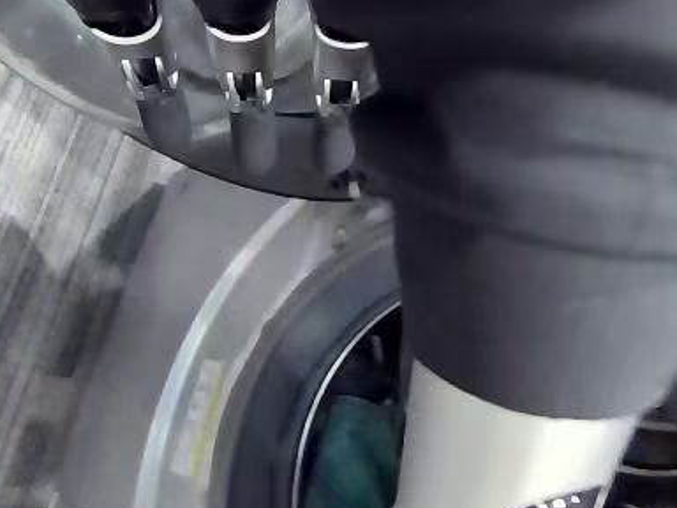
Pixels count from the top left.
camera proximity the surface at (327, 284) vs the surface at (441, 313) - The surface at (441, 313).
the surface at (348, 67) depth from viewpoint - 14.1cm.
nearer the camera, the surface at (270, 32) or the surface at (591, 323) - The surface at (591, 323).
